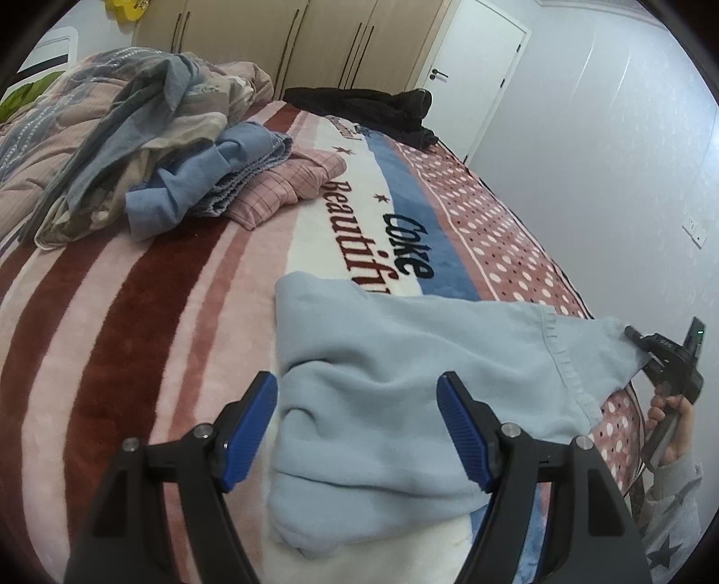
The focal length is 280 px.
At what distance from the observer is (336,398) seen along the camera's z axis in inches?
5.94

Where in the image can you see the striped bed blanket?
(135,315)

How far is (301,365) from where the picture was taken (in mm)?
159

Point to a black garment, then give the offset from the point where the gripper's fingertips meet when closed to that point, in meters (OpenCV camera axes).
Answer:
(360, 103), offset (0.009, -0.725, 0.646)

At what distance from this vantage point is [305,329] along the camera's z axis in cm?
18.0

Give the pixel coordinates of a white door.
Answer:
(472,81)

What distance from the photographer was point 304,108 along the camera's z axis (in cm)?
83.6

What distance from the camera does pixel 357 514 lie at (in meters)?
0.114

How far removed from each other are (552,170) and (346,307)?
7.205 ft

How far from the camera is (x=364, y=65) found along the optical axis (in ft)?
4.347

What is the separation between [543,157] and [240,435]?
2407mm

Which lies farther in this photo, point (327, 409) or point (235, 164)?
point (235, 164)

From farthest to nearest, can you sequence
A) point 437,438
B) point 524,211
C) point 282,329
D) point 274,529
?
point 524,211 > point 282,329 > point 437,438 > point 274,529

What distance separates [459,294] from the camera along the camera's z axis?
294 millimetres

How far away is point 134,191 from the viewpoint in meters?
0.191

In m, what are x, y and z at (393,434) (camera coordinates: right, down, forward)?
(0.021, 0.078, 0.150)

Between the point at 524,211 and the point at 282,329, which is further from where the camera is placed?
the point at 524,211

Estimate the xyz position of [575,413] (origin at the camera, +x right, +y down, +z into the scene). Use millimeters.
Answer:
(217, 110, 194)

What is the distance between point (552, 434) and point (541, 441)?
0.562ft

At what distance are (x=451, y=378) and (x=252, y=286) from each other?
0.178 metres
